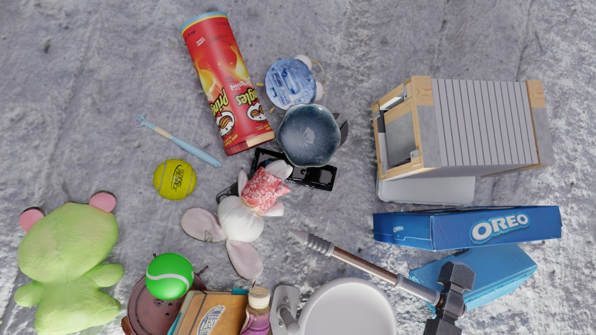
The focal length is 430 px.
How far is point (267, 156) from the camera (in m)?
0.737
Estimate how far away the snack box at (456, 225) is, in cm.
73.3
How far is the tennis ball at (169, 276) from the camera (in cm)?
59.5
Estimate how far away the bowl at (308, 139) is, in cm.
71.5
